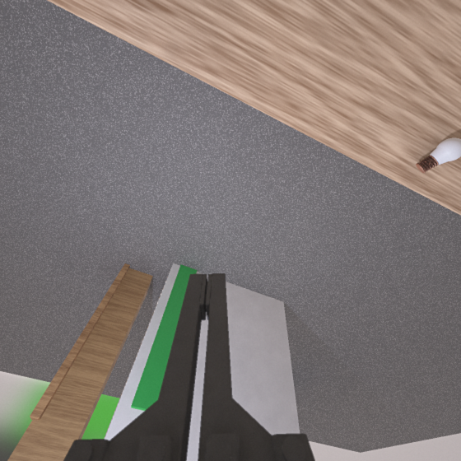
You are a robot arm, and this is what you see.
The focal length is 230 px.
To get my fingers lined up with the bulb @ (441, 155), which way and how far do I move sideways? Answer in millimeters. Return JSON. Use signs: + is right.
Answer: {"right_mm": 228}
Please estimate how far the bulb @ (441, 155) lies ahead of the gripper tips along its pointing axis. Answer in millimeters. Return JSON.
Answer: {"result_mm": 163}
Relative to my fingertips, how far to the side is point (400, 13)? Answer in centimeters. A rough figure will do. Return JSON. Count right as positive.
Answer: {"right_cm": 15}
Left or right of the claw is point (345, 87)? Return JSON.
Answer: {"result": "right"}
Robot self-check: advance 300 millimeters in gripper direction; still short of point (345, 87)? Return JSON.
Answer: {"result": false}
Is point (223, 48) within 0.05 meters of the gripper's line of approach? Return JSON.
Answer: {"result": false}
